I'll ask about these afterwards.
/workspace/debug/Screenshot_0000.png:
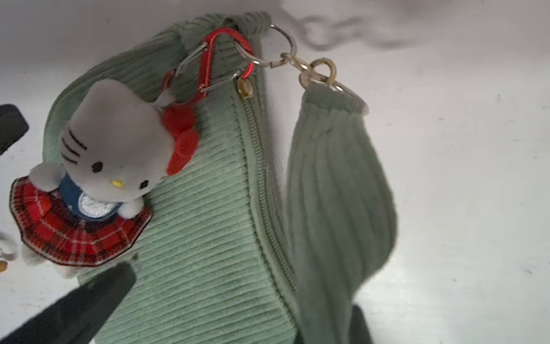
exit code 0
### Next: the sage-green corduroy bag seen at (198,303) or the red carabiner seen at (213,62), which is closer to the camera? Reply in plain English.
Going with the red carabiner.

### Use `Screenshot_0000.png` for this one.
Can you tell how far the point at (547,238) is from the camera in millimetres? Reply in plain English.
181 mm, roughly.

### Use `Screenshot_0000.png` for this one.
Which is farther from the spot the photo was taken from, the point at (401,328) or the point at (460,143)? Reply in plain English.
The point at (401,328) is further away.

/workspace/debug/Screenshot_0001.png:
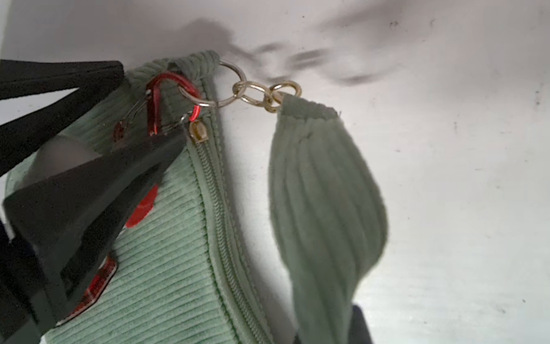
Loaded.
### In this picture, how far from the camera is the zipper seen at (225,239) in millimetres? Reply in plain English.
It's 222 mm away.

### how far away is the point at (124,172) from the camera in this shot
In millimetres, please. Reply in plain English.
Roughly 170 mm from the viewpoint.

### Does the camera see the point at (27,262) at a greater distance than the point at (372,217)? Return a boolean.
True

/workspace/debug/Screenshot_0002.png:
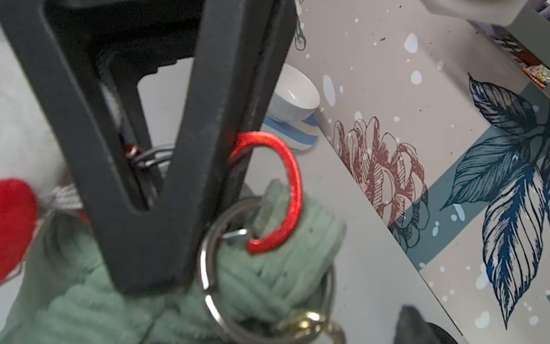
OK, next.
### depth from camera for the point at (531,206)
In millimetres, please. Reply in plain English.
611 mm.

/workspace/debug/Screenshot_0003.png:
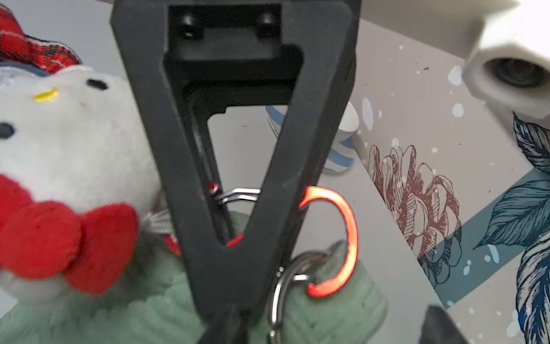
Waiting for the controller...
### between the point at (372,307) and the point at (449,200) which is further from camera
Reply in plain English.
The point at (449,200) is the farther one.

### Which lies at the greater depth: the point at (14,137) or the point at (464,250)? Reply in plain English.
It's the point at (464,250).

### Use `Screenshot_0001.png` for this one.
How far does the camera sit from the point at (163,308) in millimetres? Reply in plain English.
About 237 mm.

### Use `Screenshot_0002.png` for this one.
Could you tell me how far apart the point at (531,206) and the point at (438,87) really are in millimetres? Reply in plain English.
Estimated: 232 mm.

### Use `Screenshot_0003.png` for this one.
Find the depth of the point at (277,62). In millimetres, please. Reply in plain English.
Roughly 111 mm from the viewpoint.

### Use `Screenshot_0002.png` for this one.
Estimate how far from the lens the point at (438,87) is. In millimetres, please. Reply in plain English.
Depth: 690 mm.

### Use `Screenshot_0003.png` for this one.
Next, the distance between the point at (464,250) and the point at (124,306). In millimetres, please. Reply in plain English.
Close to 707 mm.

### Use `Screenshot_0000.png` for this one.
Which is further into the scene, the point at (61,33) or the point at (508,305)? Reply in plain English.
The point at (61,33) is farther.

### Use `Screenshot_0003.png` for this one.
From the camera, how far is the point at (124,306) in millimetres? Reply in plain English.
About 116 mm.

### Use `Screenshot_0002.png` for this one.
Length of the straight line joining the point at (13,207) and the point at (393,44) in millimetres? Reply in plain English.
Roughly 741 mm in a straight line.

